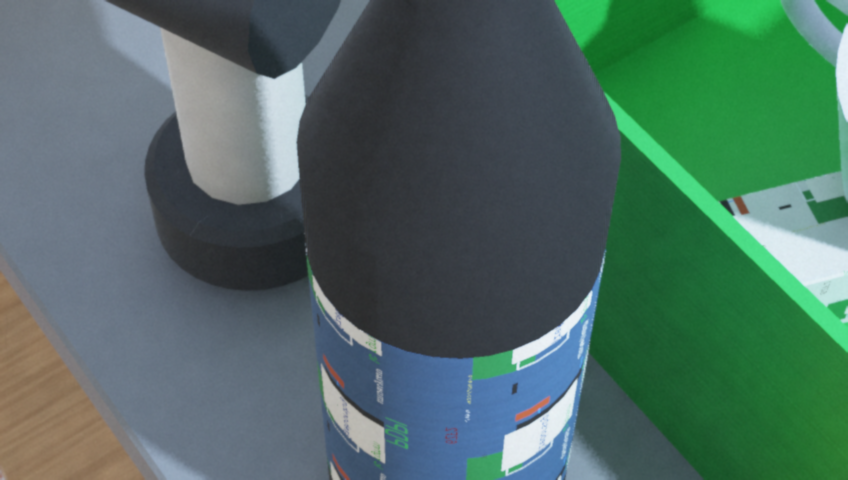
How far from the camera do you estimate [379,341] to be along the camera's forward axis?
14.61 inches

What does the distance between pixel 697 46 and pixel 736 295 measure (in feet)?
0.691

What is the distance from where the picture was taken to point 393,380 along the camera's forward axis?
383 mm

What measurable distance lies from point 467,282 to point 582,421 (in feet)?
0.654

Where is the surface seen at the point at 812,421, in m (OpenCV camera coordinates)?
(0.110, 0.051, 0.437)

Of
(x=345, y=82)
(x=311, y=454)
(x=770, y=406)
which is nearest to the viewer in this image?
(x=345, y=82)

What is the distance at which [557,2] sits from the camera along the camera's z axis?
22.18 inches

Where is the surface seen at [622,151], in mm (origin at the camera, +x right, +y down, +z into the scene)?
(58, -26, 453)

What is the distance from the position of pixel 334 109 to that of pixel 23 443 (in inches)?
30.68

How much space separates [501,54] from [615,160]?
5.3cm

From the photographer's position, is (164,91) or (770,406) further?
(164,91)

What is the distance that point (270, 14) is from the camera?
0.450 metres

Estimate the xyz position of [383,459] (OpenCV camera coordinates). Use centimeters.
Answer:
(-1.1, 6.0, 42.1)

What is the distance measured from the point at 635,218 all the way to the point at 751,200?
86mm

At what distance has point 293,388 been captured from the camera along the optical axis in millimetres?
536

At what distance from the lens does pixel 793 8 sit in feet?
1.692

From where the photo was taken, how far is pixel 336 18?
638 millimetres

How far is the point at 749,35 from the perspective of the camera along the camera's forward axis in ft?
2.065

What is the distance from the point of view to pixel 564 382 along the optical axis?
404 millimetres

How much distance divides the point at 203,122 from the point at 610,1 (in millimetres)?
172

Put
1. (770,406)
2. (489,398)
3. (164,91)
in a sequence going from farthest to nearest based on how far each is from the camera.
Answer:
1. (164,91)
2. (770,406)
3. (489,398)

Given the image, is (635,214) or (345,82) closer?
(345,82)
